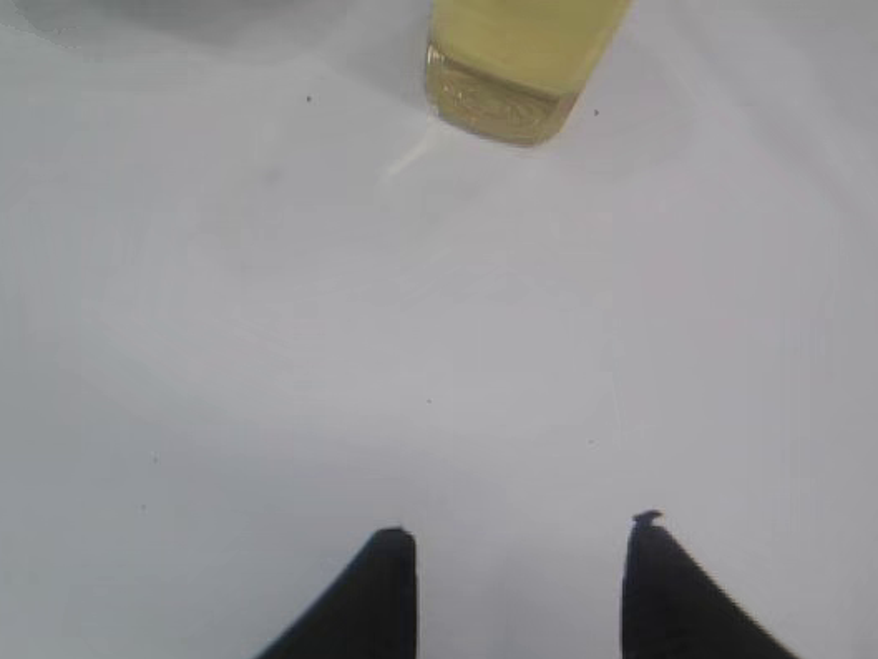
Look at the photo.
To face the bottle at column 512, row 62 head-on, the hand should translate 2 mm to the left and 71 mm up.
The fingertips would draw even with the bottle at column 512, row 62 after a forward move of 195 mm.
